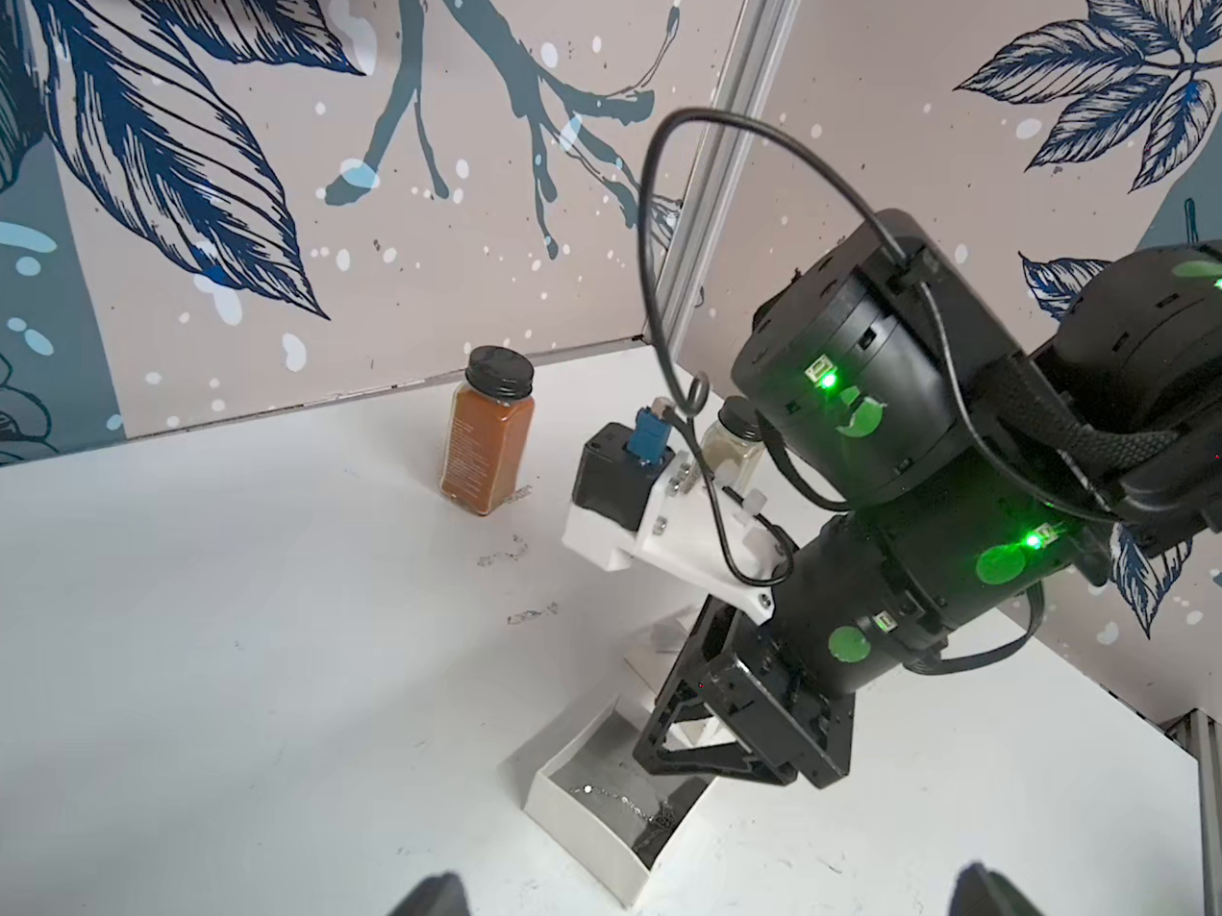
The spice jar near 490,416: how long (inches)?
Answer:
4 inches.
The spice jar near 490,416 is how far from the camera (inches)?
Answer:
17 inches.
